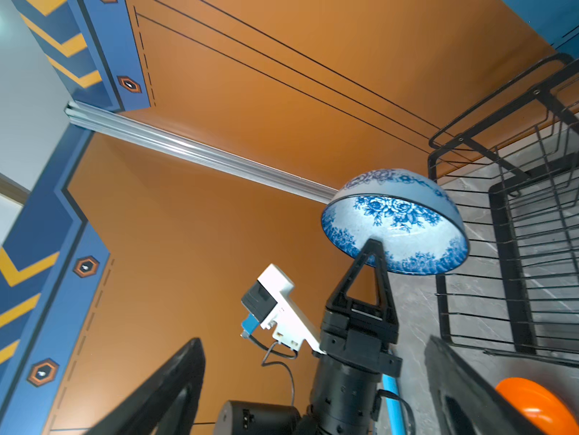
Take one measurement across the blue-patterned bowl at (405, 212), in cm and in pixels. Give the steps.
True size ≈ 11.3 cm
Opposite edges: (334, 196), (468, 247)
Size in pixels = √((468 − 334)² + (247 − 196)²) = 143 px
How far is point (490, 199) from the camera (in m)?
0.48
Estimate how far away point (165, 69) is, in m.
0.49
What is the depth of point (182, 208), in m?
0.68
